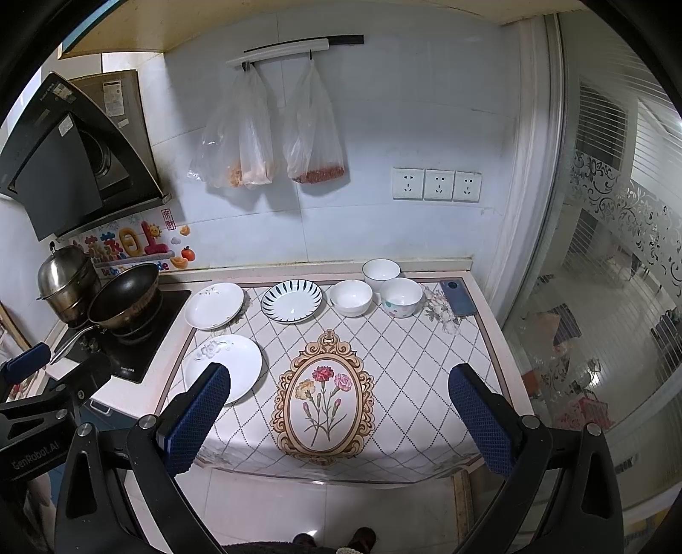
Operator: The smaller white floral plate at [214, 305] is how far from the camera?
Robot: Around 79.5 centimetres.
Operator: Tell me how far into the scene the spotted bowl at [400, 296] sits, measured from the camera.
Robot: Around 74.7 centimetres.
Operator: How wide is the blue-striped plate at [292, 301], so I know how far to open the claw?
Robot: Around 18.9 centimetres.
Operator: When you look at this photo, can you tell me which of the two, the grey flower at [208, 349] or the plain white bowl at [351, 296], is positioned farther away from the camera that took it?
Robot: The plain white bowl.
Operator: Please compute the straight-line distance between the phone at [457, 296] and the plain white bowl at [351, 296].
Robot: Around 32.7 centimetres.
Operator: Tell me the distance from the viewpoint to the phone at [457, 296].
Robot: Around 75.1 centimetres.
